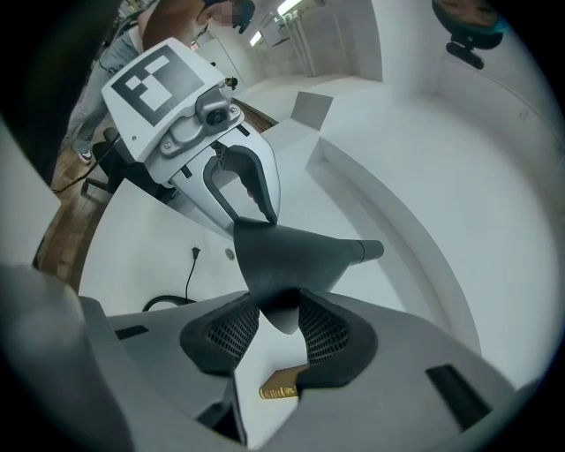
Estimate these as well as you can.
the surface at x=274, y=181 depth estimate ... 5.7 in.
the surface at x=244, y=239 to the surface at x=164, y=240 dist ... 15.6 in.
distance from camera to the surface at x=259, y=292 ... 4.1 in.
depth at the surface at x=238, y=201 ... 32.7 in.
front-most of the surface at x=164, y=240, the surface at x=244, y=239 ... The surface at x=244, y=239.
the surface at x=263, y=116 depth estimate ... 57.4 in.
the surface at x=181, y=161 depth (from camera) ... 3.7 in.
